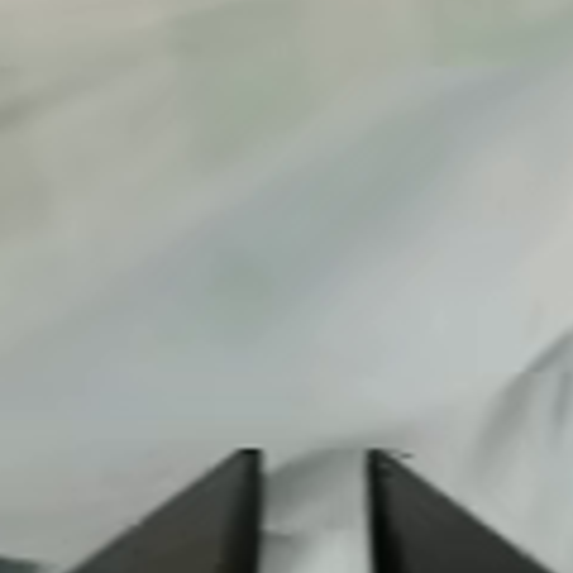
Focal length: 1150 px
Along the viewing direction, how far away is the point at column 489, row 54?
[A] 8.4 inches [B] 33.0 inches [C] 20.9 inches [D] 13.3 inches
[D]

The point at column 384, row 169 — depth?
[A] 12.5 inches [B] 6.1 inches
[A]

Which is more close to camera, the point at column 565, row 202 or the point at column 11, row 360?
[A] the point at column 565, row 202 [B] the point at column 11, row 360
[B]

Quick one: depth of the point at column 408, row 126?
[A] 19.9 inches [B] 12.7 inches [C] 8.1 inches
[B]

